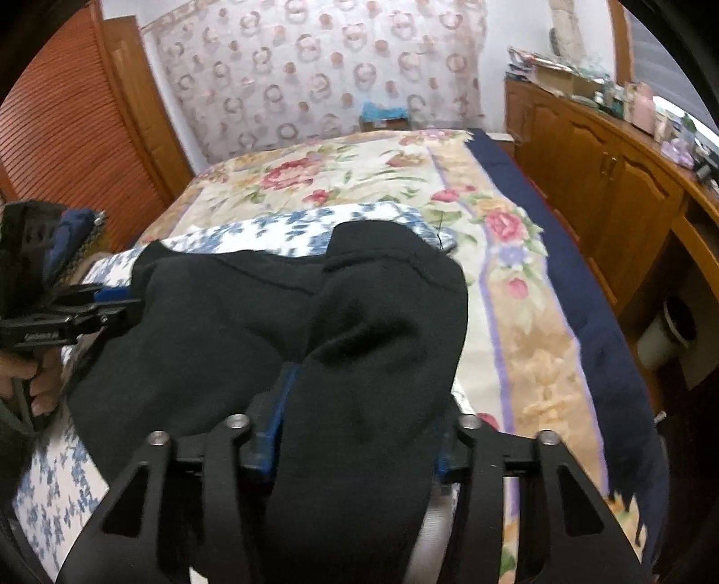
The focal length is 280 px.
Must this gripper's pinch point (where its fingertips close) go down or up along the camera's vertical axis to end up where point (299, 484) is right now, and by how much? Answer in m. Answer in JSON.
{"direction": "down", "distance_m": 0.018}

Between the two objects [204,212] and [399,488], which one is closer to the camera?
[399,488]

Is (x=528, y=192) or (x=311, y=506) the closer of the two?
(x=311, y=506)

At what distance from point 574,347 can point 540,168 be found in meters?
1.39

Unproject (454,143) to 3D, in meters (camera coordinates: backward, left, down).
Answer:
(-0.940, -0.409, -0.623)

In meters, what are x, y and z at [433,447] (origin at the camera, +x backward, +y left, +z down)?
(-0.078, -0.026, 0.049)

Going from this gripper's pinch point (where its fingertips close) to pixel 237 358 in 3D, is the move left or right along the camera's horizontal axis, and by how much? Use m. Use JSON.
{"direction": "left", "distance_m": 0.057}

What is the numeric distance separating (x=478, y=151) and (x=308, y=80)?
50.62 inches

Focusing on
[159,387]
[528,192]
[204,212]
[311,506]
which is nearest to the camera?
[311,506]

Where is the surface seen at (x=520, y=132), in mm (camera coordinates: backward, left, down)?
(-1322, -1091, -1076)

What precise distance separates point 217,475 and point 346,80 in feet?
6.55

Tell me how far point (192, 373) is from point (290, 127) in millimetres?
2032

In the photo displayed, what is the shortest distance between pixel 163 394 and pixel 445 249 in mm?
498

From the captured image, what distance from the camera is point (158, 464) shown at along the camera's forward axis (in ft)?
0.16

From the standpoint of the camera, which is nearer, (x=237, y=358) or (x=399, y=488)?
(x=399, y=488)

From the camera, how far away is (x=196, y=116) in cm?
153.6

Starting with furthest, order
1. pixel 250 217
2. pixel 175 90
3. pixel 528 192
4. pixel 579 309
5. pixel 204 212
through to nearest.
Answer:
pixel 175 90
pixel 204 212
pixel 250 217
pixel 528 192
pixel 579 309

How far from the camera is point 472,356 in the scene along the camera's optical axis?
0.39 metres

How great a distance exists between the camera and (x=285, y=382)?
0.318 feet

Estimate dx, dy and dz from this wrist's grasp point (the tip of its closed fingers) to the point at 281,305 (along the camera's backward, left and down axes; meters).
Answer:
(-0.013, 0.038, -0.033)

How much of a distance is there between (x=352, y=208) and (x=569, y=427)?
40.7cm

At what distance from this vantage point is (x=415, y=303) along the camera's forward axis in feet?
0.38

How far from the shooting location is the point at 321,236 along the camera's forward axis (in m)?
0.22

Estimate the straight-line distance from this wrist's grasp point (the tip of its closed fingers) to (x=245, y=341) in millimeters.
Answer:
57

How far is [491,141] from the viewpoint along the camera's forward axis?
940 millimetres

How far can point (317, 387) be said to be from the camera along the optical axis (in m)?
0.10

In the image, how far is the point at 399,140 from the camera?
3.364 ft
